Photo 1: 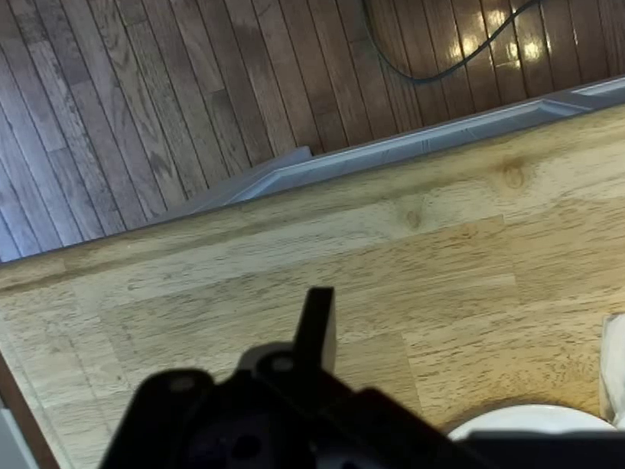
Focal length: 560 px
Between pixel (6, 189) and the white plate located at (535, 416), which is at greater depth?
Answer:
pixel (6, 189)
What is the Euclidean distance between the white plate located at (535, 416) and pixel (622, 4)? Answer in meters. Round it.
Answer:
approx. 1.1 m
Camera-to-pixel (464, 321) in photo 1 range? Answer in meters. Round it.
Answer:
approx. 0.4 m
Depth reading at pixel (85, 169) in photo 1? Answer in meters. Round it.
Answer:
approx. 1.6 m
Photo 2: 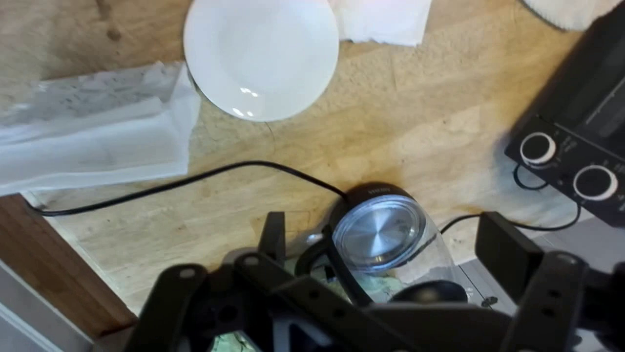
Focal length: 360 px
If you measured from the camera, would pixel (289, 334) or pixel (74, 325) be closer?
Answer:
pixel (289, 334)
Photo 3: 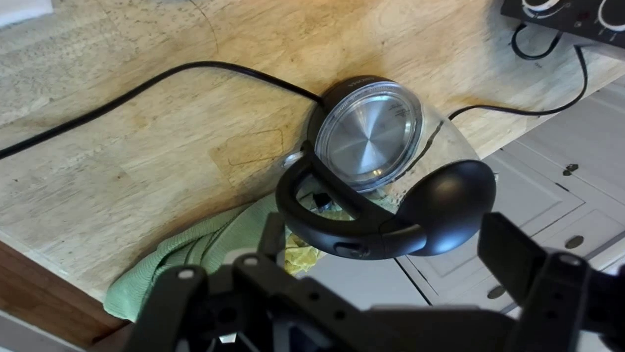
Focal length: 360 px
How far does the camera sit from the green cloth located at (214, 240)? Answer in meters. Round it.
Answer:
approx. 0.5 m
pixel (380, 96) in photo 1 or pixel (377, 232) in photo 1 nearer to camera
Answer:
pixel (377, 232) in photo 1
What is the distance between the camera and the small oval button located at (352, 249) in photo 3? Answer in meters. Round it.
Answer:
approx. 0.3 m
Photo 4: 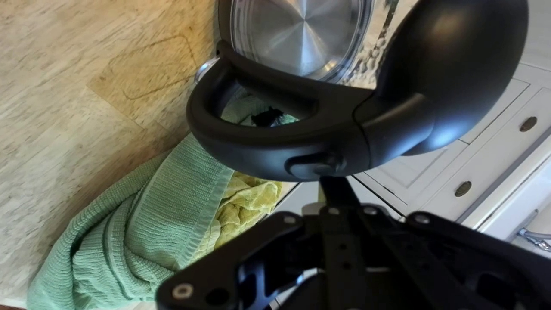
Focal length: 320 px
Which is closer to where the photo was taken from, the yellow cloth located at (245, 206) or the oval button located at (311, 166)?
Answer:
the oval button
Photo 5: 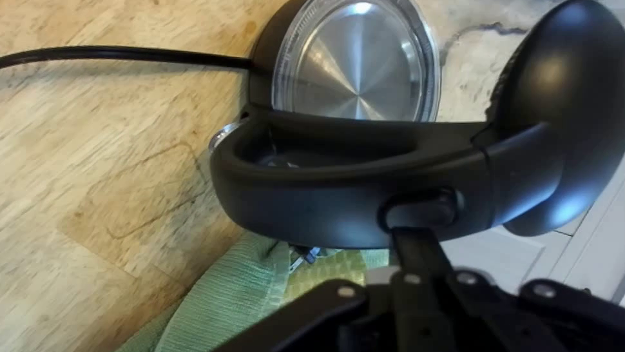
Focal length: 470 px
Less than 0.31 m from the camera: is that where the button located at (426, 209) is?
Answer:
yes
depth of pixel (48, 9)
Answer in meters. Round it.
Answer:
approx. 0.3 m
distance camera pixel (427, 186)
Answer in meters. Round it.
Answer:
approx. 0.2 m
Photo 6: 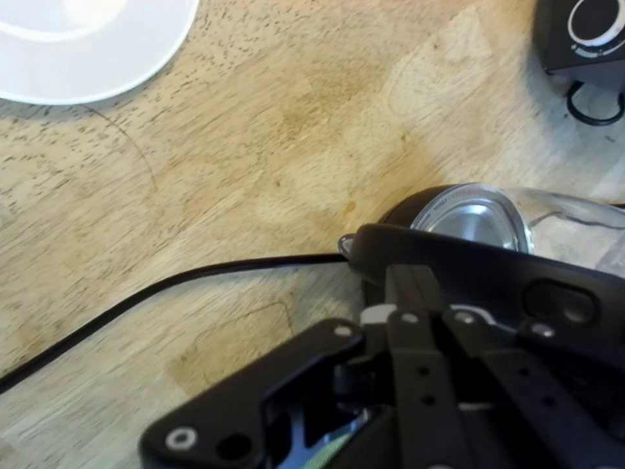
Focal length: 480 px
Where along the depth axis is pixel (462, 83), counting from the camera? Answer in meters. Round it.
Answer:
approx. 0.4 m
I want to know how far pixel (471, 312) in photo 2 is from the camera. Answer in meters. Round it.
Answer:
approx. 0.1 m
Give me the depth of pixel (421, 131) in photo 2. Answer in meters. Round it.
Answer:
approx. 0.5 m
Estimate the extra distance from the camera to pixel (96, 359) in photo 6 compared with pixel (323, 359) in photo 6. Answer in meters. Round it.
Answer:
approx. 0.2 m
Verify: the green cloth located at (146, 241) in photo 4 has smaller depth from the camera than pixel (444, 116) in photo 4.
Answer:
no
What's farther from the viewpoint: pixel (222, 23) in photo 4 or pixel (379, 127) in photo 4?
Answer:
pixel (222, 23) in photo 4
